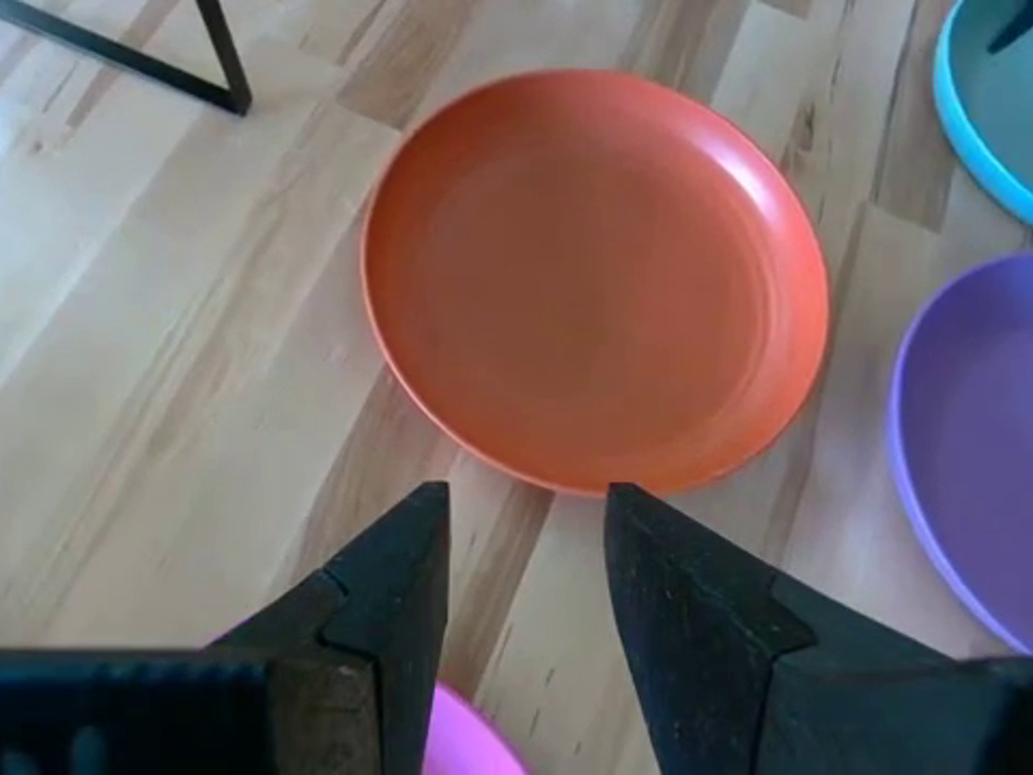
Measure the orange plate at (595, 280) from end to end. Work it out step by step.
Real size ≈ 19.7 cm
Edges: (364, 282), (825, 282)
Size in the image = 825 − 364 = 461 px
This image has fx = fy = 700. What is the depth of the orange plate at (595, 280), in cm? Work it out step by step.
Depth = focal length × real size / size in the image = 700 × 19.7 / 461 = 29.9 cm
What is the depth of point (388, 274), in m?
0.291
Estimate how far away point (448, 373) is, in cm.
28.9
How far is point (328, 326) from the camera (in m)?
0.304
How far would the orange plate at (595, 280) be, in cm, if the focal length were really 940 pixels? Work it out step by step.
Depth = focal length × real size / size in the image = 940 × 19.7 / 461 = 40.2 cm
